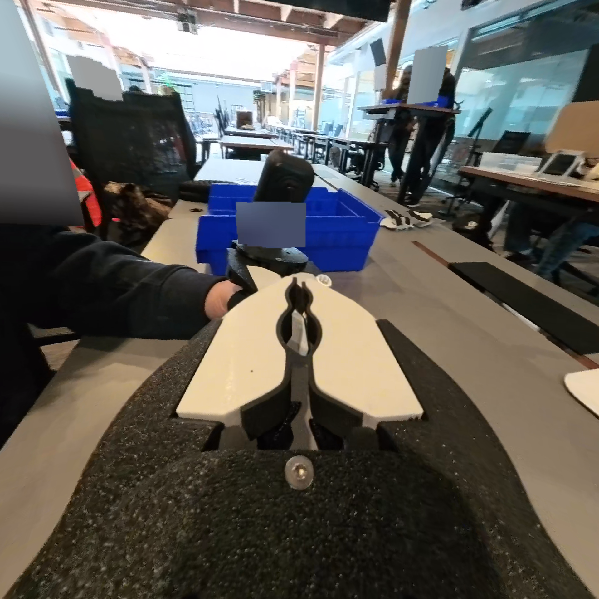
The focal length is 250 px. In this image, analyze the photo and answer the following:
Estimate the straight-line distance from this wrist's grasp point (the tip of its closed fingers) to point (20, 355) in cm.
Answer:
28.4

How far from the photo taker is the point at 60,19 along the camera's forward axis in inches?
189.19

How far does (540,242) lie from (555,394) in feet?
9.098

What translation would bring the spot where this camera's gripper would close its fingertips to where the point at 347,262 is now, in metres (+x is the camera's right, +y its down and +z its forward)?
(0.084, -0.055, 0.303)

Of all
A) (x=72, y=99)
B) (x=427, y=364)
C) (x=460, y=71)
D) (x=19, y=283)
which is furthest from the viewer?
(x=460, y=71)

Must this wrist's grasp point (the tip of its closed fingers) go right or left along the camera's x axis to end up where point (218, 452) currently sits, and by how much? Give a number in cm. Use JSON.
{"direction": "left", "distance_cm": 1.7}

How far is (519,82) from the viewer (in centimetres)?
380.8

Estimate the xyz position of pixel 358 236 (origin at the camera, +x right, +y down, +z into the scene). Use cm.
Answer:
(9.7, -10.4, 41.0)

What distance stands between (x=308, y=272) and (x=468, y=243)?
0.584 meters

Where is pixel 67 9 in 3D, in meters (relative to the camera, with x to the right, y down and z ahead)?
(-4.418, -5.515, 4.780)

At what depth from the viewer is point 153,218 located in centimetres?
109.9

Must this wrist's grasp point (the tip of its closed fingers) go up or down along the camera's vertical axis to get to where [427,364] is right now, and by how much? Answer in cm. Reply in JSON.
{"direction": "down", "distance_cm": 3.0}

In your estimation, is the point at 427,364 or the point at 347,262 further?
the point at 347,262

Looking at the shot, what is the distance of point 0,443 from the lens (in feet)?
0.657

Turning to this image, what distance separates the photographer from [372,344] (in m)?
0.083

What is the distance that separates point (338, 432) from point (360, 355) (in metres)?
0.023

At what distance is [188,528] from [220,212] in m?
0.548

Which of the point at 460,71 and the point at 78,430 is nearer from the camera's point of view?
the point at 78,430

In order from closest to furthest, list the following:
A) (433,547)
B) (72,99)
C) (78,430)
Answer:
(433,547) → (78,430) → (72,99)

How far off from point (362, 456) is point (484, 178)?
2.411 metres

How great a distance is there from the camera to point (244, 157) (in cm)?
282.4

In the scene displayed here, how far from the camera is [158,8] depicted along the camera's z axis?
16.272ft

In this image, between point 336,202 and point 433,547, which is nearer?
point 433,547

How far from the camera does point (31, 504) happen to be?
16.3 centimetres

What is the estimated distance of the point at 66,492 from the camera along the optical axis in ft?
0.556

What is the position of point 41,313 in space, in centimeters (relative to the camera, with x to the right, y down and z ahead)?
(-28.9, 1.6, 28.2)
